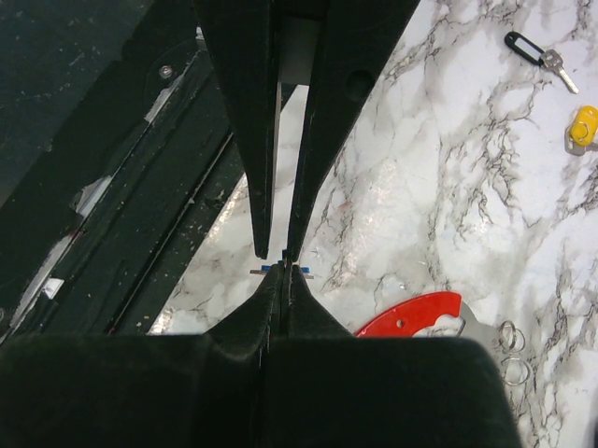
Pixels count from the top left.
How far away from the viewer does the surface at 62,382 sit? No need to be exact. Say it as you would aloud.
three centimetres

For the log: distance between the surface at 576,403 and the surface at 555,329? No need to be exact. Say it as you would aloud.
six centimetres

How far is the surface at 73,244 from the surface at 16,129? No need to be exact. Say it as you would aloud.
eleven centimetres

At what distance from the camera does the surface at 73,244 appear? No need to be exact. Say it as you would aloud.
twenty-nine centimetres

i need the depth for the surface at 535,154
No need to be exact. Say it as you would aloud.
thirty-five centimetres

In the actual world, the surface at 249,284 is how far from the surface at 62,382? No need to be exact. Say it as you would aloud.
twenty-seven centimetres

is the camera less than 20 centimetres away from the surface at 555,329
no

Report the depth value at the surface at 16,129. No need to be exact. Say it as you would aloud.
thirty-one centimetres

